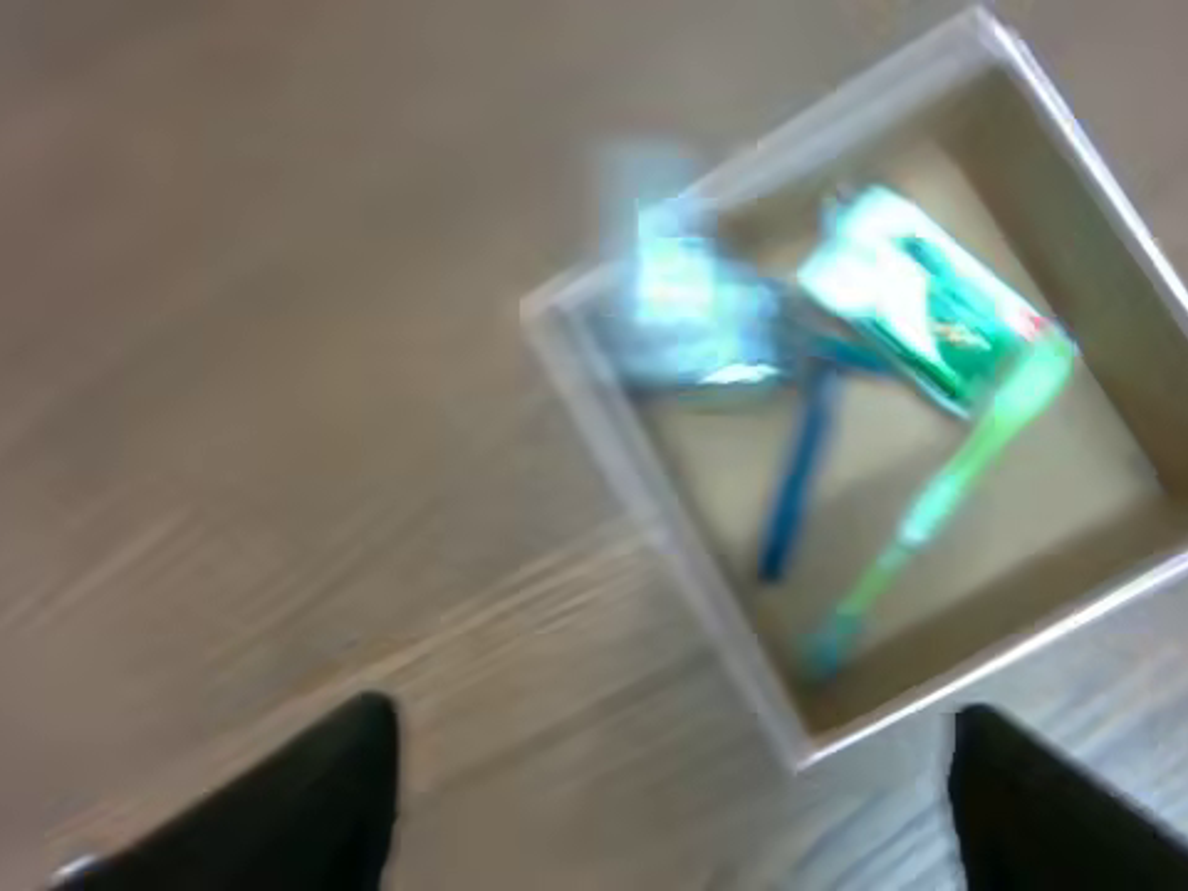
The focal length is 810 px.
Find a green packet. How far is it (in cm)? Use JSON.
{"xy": [889, 273], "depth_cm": 34.3}
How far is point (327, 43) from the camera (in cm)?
42.5
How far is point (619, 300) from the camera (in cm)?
28.6
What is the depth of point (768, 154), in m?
0.28
